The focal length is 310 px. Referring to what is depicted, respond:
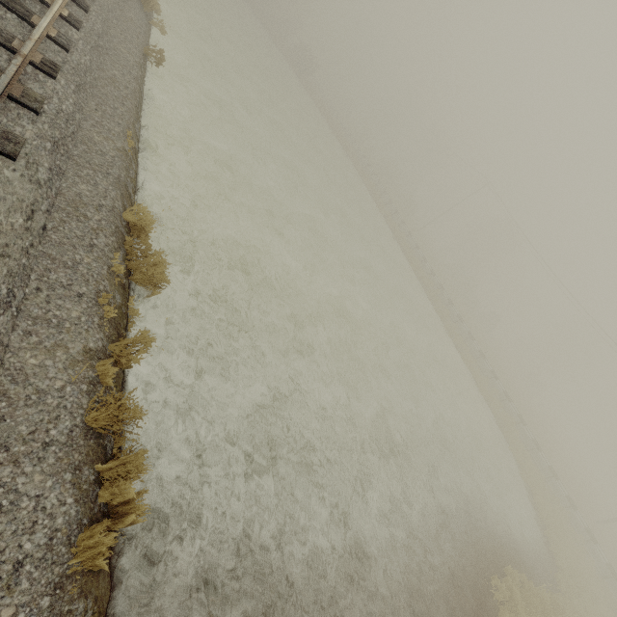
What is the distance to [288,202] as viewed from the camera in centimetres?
1595

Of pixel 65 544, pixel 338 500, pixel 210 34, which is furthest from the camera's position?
pixel 210 34

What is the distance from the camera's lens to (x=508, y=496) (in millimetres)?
16234

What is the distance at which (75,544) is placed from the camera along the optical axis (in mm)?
3115

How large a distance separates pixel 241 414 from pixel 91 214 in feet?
14.9

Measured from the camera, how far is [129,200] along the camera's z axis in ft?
21.4

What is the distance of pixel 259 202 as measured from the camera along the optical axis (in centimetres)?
1327

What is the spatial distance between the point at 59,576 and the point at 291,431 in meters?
4.69

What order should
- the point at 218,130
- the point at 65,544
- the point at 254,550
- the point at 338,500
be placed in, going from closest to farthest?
the point at 65,544, the point at 254,550, the point at 338,500, the point at 218,130

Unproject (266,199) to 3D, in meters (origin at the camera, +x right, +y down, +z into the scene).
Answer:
(-1.91, -4.99, 14.07)

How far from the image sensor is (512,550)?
12.5 meters

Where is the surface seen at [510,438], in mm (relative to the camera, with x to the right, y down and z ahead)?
(14669, 9418, 22406)

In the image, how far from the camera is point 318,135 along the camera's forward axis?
33531mm

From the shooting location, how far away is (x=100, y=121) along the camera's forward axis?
6.58 meters

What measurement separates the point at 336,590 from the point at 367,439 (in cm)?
400

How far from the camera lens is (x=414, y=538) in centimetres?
823

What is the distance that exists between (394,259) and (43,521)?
28417 mm

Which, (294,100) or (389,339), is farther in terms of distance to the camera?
(294,100)

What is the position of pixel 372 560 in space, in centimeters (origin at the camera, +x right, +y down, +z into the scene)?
(140, 551, 675)

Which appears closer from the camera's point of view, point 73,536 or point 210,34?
point 73,536

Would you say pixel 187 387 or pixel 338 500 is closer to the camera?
pixel 187 387

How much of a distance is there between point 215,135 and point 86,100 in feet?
25.3
